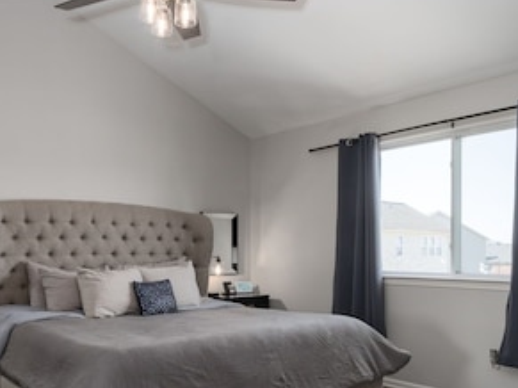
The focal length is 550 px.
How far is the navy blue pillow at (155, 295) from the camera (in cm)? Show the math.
Edges: (134, 296), (175, 296)
Actual size ~ 30.4 cm
Size in pixels = 175 - 134 = 41 px
Depth = focal length * actual size / size in pixels = 550 * 30.4 / 41 = 407.8 cm
